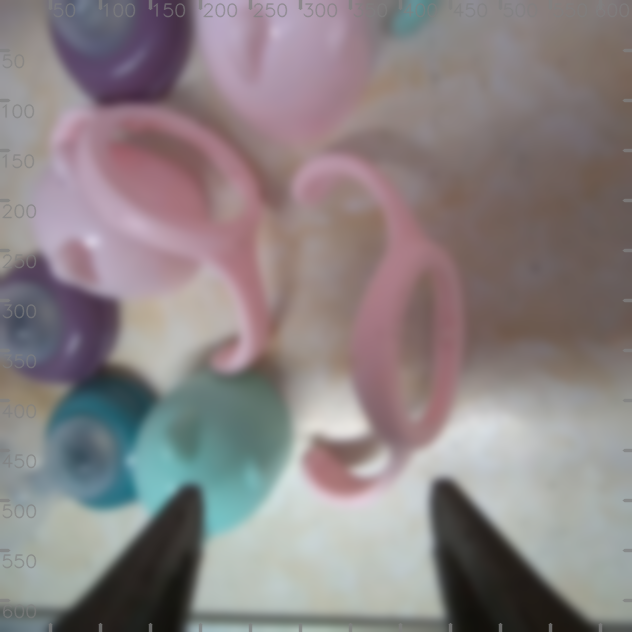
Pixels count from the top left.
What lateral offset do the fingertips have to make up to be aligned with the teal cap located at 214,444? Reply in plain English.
Something like 4.0 centimetres to the left.
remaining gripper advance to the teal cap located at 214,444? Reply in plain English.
3.9 centimetres or so.
